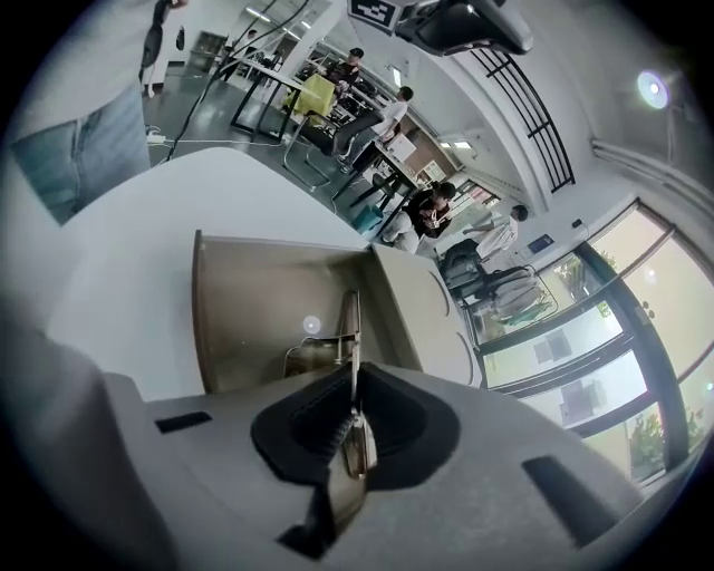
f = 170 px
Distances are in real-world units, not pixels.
Give an estimate of the distance between the spot at (341, 136) and the spot at (474, 373). Roughly is fine. Answer in a sentence.
=> The spot at (341, 136) and the spot at (474, 373) are 6 feet apart.
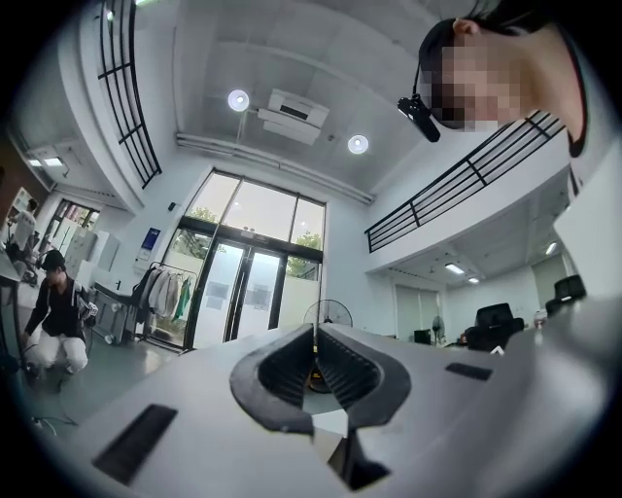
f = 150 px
Give an estimate of the distance between the spot at (212, 312) and the spot at (221, 212). Roughly is fine. Answer in a sentence.
=> The spot at (212, 312) and the spot at (221, 212) are 8 feet apart.
